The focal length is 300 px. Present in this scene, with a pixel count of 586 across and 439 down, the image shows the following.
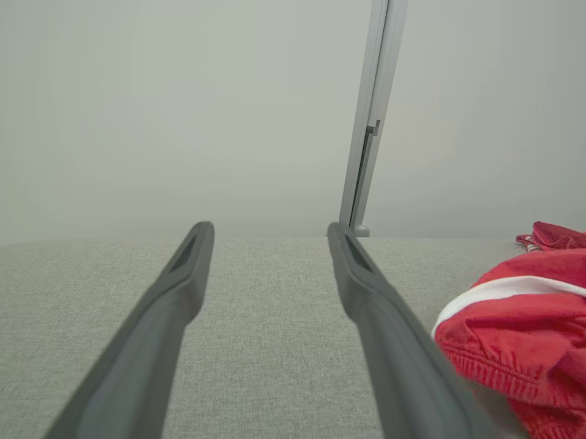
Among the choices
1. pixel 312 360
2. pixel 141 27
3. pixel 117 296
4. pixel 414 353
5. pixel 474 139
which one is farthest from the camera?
pixel 474 139

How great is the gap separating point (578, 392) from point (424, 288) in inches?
6.49

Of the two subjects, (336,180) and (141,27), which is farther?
(336,180)

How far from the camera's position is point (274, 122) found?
2.041 feet

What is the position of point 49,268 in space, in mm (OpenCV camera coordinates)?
(-288, 59, 336)

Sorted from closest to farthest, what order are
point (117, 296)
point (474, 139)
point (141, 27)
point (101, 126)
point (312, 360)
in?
point (312, 360) → point (117, 296) → point (141, 27) → point (101, 126) → point (474, 139)

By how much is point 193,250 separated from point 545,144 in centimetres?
90.2

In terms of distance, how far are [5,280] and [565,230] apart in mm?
705

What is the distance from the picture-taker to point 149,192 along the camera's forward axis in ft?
2.159

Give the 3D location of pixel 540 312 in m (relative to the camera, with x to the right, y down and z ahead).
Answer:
(0.161, 0.061, 0.198)

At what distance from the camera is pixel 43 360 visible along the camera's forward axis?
223 mm

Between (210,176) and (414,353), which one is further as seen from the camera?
(210,176)

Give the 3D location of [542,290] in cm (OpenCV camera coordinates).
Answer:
(18.1, 5.1, 22.0)

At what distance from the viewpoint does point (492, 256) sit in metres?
0.423

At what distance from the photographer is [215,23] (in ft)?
1.746

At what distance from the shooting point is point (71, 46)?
0.517 metres

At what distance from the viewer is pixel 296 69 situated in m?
0.584

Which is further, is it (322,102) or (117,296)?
(322,102)

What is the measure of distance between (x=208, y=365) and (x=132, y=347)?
19.4 cm

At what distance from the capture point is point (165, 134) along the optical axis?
1.993 ft

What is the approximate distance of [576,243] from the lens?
15.72 inches

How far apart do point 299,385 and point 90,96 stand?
63.9 cm

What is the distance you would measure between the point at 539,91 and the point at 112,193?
0.972 m
